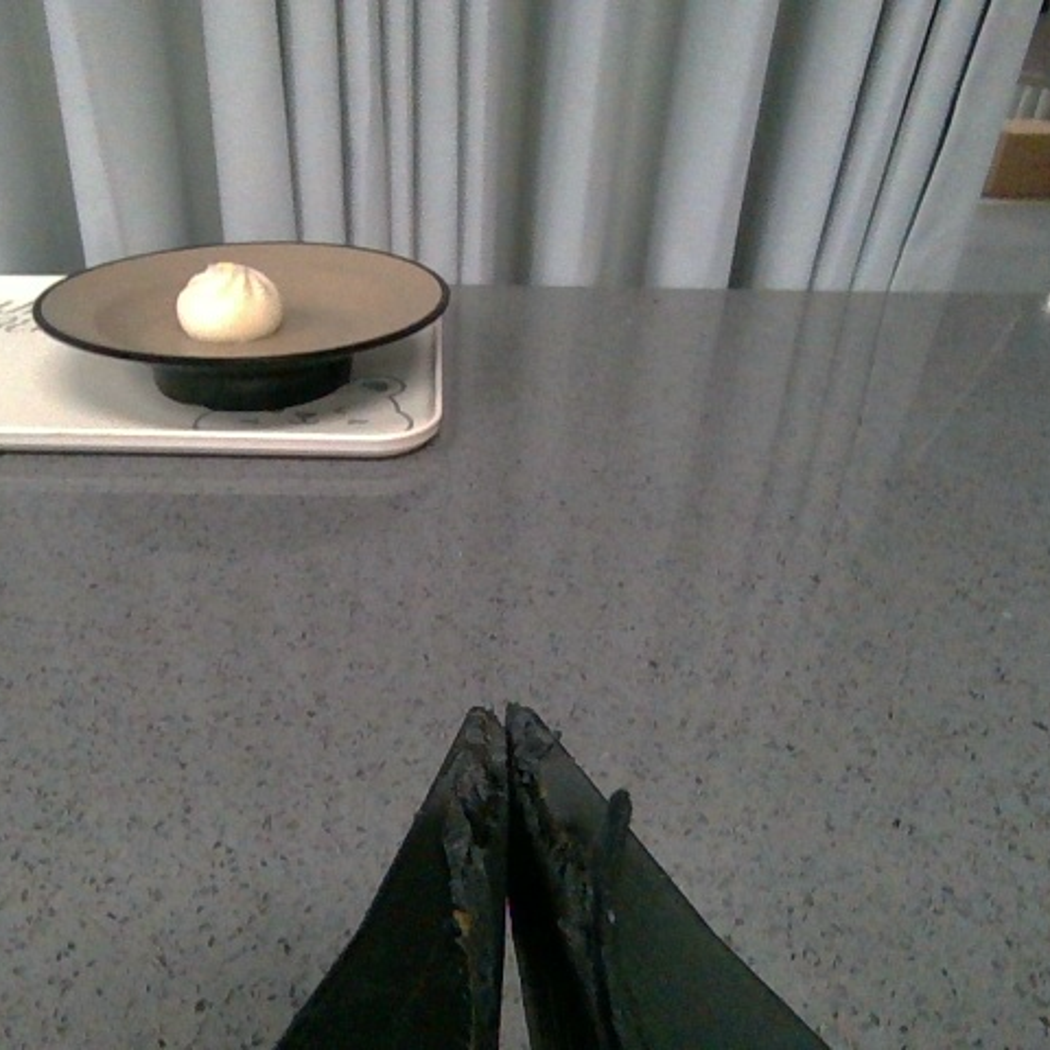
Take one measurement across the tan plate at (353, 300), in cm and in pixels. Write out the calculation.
Real size ~ 21.9 cm
Edge pixels: (35, 315), (446, 290)
Apparent size = sqrt((446 - 35)**2 + (315 - 290)**2) = 412 px
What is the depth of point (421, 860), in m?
0.073
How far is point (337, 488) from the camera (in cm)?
39.5
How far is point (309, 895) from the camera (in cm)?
21.4
